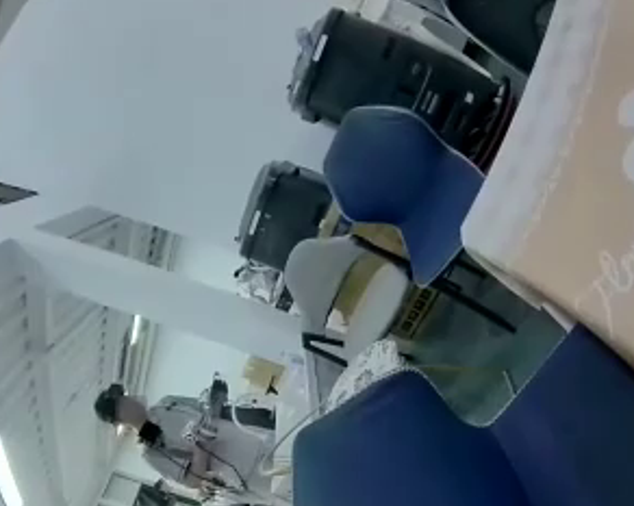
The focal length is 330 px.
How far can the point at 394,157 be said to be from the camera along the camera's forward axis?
1238 mm

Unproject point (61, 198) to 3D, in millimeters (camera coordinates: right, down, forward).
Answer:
(-1991, -561, 2231)

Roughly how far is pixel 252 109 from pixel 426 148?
146.6 centimetres

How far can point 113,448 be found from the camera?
11.945 feet

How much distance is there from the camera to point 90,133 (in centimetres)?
218.6

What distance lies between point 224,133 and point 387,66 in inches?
46.59

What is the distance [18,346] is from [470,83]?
3.486 m

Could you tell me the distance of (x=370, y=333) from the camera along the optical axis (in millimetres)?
1250

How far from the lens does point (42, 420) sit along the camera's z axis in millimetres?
2271

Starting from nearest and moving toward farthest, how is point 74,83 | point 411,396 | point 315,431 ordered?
1. point 315,431
2. point 411,396
3. point 74,83

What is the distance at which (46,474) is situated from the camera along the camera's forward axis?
2.465 metres

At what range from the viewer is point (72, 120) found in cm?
213.3

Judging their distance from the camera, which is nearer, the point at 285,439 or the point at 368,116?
the point at 368,116

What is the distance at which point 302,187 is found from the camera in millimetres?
1786

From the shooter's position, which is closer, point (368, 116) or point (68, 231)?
point (368, 116)

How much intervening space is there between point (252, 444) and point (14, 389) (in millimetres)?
2222

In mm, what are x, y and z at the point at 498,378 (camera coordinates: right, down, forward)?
(670, 412, 1081)
